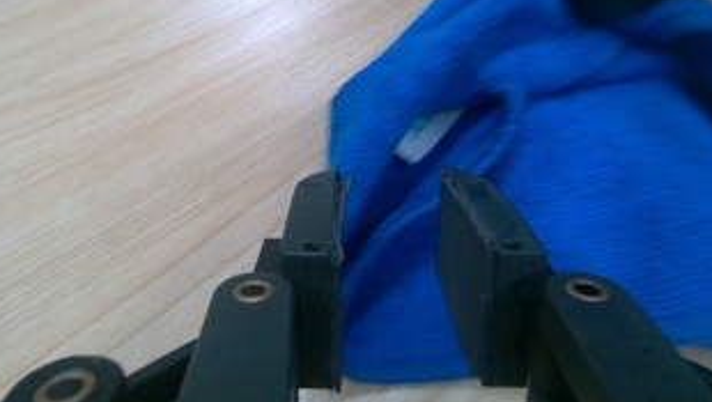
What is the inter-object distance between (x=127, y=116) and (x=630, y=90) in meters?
0.168

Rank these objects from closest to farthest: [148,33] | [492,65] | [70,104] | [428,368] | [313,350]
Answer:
[313,350] < [428,368] < [492,65] < [70,104] < [148,33]

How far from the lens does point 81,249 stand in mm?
148

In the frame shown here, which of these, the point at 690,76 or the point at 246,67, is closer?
the point at 690,76

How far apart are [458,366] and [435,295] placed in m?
0.022

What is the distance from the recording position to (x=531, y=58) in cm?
15.0

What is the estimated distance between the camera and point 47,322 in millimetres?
136

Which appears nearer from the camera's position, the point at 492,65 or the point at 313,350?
the point at 313,350

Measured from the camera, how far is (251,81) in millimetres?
186

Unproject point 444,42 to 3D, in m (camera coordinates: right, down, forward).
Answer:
(0.025, -0.045, 0.141)

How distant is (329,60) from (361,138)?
81 millimetres

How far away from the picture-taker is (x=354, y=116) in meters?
0.137

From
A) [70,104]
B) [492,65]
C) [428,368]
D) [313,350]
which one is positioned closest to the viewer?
[313,350]

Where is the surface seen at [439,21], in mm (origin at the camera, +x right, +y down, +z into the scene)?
(26, -56, 154)

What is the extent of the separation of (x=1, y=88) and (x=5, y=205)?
57mm

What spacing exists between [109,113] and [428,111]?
11.5cm

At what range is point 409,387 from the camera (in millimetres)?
129

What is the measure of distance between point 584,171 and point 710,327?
51 mm

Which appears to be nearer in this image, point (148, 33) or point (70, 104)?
point (70, 104)

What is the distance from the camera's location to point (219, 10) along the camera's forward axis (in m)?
0.208

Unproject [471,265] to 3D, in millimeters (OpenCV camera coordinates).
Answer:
(18, 10, 80)

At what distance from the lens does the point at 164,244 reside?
0.149 metres

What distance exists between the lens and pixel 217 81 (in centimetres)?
18.5
